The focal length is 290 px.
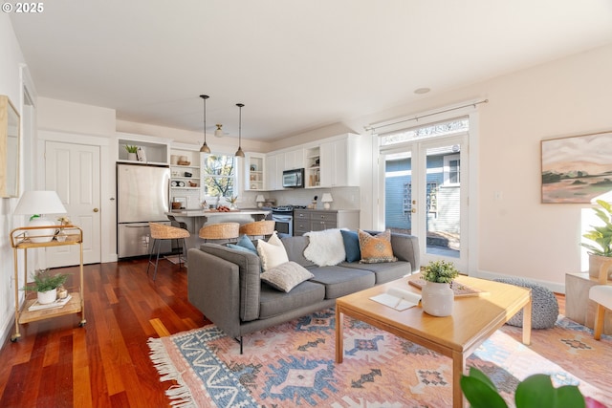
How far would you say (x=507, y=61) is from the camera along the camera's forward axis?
11.3 feet

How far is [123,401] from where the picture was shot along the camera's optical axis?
1.61 m

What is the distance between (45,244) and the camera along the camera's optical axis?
8.18 feet

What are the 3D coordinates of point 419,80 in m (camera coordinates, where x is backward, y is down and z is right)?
(-3.96, -1.69, 1.55)

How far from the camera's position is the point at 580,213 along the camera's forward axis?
324 centimetres

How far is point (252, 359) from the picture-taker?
6.64 feet

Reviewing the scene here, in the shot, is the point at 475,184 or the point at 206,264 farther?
the point at 475,184

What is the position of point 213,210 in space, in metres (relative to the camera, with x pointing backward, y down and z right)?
(-5.02, 0.12, -1.60)

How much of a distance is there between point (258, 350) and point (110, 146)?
15.9 ft

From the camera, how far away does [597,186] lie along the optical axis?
3.12 m

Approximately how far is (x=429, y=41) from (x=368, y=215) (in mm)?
3155

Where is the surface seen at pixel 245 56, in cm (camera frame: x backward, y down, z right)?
(-331, -168, -69)

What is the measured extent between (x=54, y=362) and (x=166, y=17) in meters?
2.88

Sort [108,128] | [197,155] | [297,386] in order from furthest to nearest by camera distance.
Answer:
[197,155], [108,128], [297,386]

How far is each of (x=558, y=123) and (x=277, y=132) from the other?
514 cm

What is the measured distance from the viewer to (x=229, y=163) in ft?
24.6

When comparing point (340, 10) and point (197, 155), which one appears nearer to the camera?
point (340, 10)

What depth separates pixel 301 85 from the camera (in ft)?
13.6

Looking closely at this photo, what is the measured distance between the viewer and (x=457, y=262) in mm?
4273

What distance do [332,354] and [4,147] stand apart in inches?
115

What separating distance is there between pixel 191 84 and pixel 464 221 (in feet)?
14.3

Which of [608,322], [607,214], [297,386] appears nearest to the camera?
[297,386]

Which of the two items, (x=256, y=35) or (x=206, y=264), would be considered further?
(x=256, y=35)
